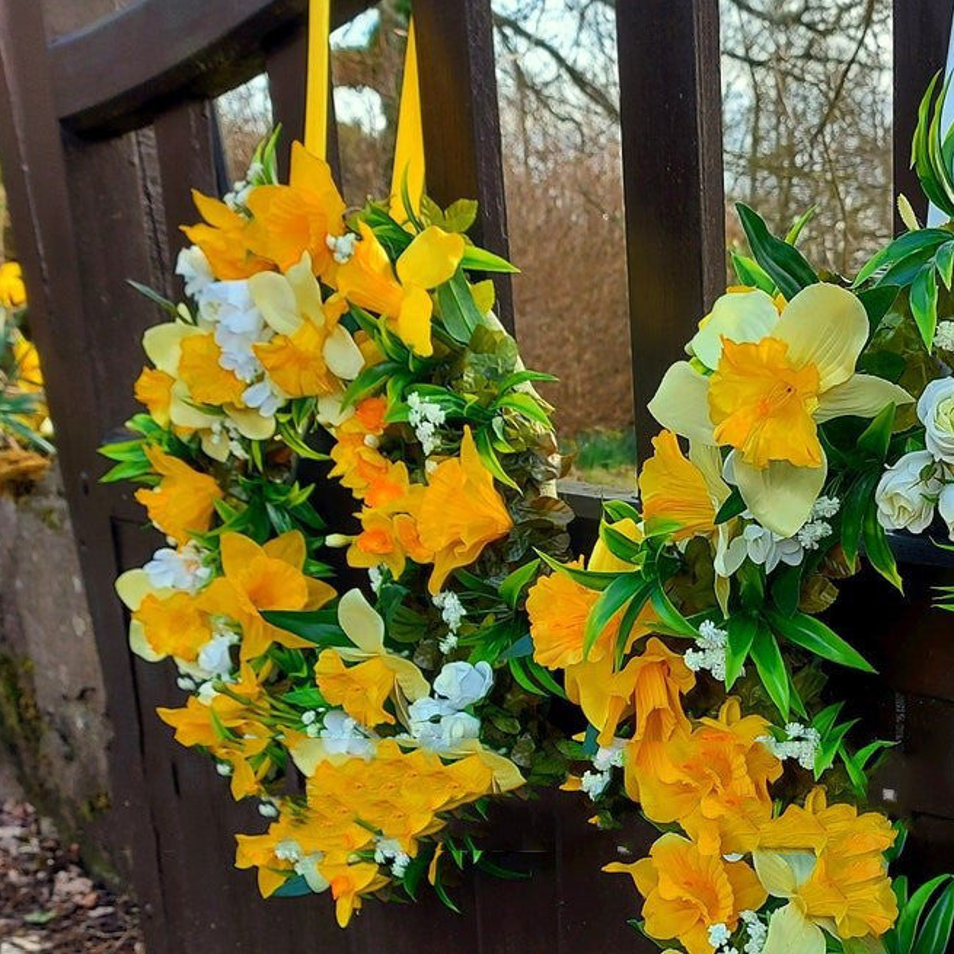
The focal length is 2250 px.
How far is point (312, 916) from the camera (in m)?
1.653
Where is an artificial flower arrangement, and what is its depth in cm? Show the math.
Location: (359, 477)
Edge pixels: (299, 144), (385, 896)
Apparent span = sqrt((385 - 299)**2 + (896 - 144)**2) = 757 px
Physical span ~ 41.9 cm
Depth = focal length * physical span / apparent span = 2250 * 41.9 / 757 = 124.5 cm
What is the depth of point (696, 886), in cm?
103.5
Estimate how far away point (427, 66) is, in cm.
130.5
